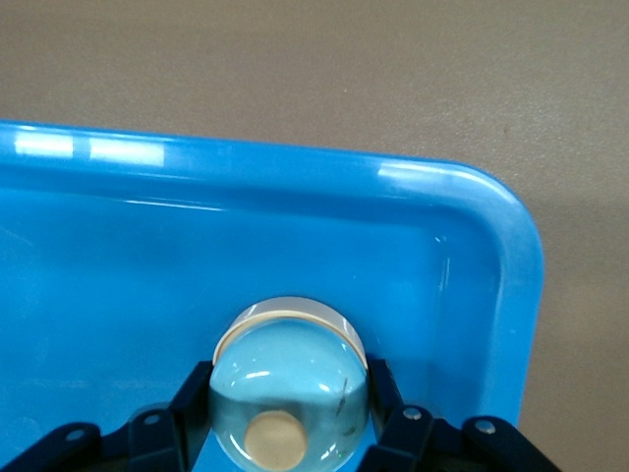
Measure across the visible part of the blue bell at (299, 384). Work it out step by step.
Actual span ~ 5.3 cm
Edge pixels: (209, 384), (368, 384)
Span in the image = 368 - 209 = 159 px
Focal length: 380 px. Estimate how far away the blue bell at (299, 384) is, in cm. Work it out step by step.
Depth = focal length * actual span / span in the image = 380 * 5.3 / 159 = 12.7 cm
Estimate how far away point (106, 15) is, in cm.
14.3
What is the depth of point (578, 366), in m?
0.157
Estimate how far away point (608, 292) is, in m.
0.152
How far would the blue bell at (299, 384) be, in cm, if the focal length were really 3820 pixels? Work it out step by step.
Depth = focal length * actual span / span in the image = 3820 * 5.3 / 159 = 127.3 cm
